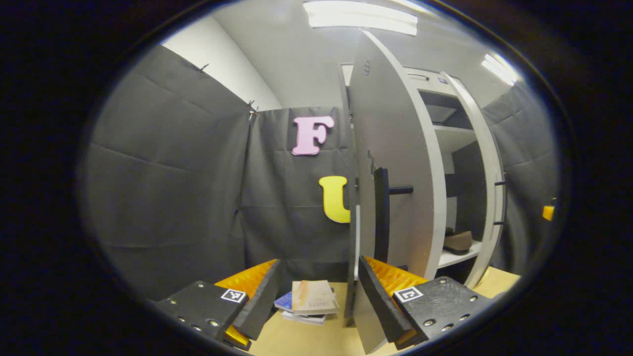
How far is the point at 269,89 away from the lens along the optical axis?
1.979 metres

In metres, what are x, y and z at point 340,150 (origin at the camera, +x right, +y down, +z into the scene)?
(0.175, -0.221, 1.116)

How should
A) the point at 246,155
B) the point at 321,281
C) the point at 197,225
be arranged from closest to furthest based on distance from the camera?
the point at 197,225
the point at 321,281
the point at 246,155

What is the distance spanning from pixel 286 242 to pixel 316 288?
44.4 centimetres

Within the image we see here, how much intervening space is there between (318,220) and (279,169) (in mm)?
490

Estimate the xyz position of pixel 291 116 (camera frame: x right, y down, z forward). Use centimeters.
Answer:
(-20.7, -56.9, 119.8)

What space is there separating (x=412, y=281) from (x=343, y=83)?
58.2 centimetres

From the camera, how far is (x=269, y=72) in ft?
5.502

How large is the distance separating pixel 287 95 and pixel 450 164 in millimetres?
2547

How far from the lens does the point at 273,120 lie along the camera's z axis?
47.14 inches

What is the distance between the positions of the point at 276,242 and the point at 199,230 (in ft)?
1.789

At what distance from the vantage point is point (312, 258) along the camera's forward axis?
969mm

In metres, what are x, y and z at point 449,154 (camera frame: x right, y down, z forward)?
(0.650, -0.131, 0.563)

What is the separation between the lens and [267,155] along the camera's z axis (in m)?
1.131

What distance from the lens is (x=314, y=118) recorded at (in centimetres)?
118.2

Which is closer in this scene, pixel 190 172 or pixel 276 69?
pixel 190 172

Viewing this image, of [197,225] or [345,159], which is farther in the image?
[345,159]

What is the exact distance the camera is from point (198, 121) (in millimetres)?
655

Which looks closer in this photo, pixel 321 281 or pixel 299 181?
pixel 321 281

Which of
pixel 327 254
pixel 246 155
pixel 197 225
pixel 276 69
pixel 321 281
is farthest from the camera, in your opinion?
pixel 276 69

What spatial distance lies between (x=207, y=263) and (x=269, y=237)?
0.497m

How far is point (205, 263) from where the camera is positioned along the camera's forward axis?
0.567 m

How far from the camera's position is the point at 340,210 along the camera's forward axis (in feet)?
3.414
